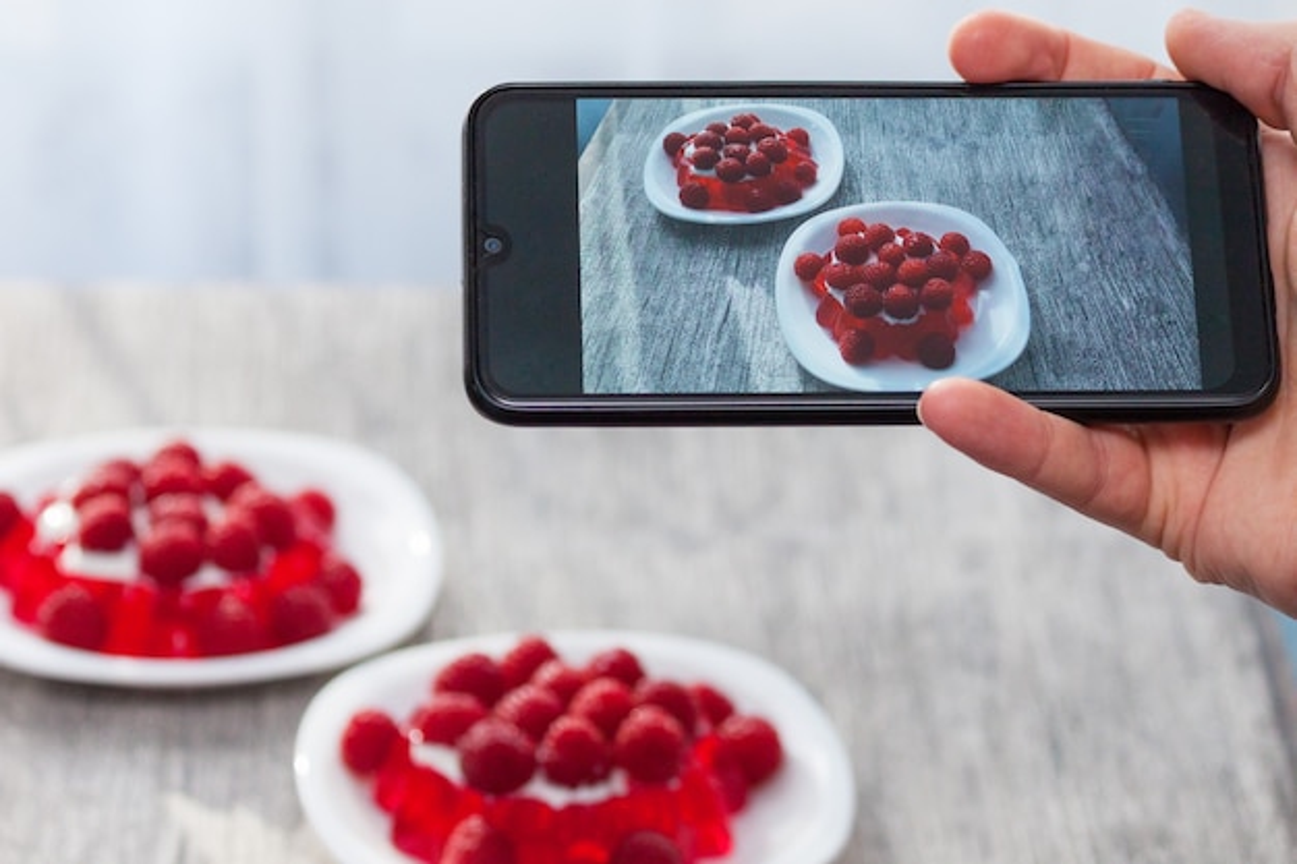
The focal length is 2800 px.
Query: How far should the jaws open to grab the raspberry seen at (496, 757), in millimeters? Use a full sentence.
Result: The raspberry seen at (496, 757) is approximately 19 mm in width.
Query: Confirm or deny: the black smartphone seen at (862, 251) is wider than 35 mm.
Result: yep
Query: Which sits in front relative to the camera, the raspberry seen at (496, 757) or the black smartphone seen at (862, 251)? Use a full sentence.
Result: When the raspberry seen at (496, 757) and the black smartphone seen at (862, 251) are compared by distance to the camera, the closer is the black smartphone.
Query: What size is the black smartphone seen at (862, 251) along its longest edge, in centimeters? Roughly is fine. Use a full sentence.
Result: At its longest, the black smartphone seen at (862, 251) measures roughly 16 cm.
